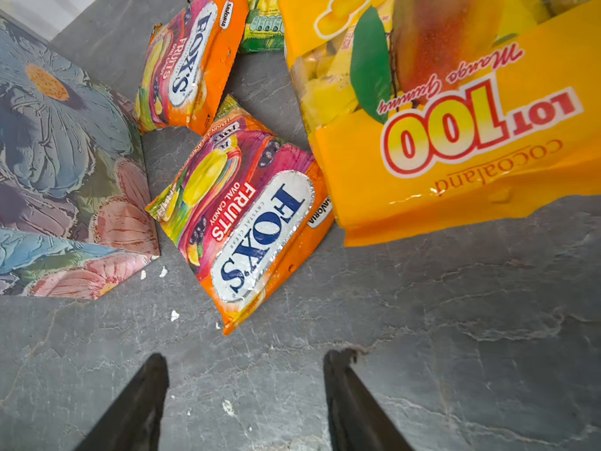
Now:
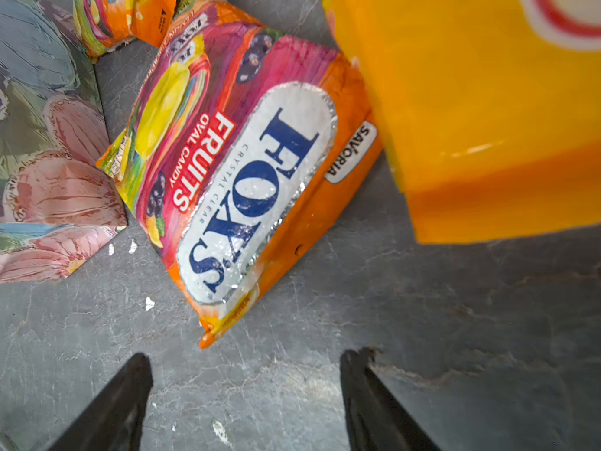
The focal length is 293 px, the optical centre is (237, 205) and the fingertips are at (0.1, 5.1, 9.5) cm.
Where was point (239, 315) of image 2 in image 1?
[251, 310]
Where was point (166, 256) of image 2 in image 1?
[201, 271]
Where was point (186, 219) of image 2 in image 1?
[220, 245]
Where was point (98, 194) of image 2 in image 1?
[143, 229]
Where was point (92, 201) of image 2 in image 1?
[139, 235]
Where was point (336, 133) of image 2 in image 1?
[314, 200]
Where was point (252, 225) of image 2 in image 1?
[264, 249]
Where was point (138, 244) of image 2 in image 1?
[168, 270]
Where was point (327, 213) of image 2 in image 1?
[308, 246]
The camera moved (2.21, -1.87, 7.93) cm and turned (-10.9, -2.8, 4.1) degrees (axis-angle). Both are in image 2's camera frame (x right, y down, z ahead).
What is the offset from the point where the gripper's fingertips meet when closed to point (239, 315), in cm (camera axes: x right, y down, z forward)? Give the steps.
Match in image 1: (251, 310)
Lens distortion: small
Corrected for the turn = (251, 310) rotated by (10.9, 2.8, -4.1) degrees = (270, 249)
Disparity in y = 249 − 315 = -66 px
Pixels from centre = 249 − 205 = 44 px
Depth = (focal length × move down − pixels from centre × move ahead) / disparity = (293 × (-1.87) − 44 × 7.93) / (-66) = (-547.91 − 348.92) / (-66) = -896.83 / (-66) = 13.6 cm
Right of the camera ≈ 0.1 cm
Down from the camera ≈ 4.8 cm
From the fingertips = (right, down, depth) − fingertips = (0.1, 4.8, 13.6) − (0.1, 5.1, 9.5) = (0.0, -0.3, 4.1) cm
Would closing now pinch that exact spot? no
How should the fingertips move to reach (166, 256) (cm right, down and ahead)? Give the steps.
Match in image 1: (201, 271)
Lens distortion: small
Corrected for the turn = (201, 271) rotated by (10.9, 2.8, -4.1) degrees = (219, 216)
Disparity in x = 219 − 166 = 53 px
Pixels from centre = 219 − 237 = -18 px
Depth = (focal length × move right − pixels from centre × move ahead) / disparity = (293 × 2.21 − (-18) × 7.93) / 53 = (647.53 − (-142.74)) / 53 = 790.27 / 53 = 14.9 cm
Right of the camera ≈ -3.7 cm
Down from the camera ≈ 2.4 cm
From the fingertips = (right, down, depth) − fingertips = (-3.7, 2.4, 14.9) − (0.1, 5.1, 9.5) = (-3.8, -2.7, 5.4) cm
Would closing now pinch that exact spot? no
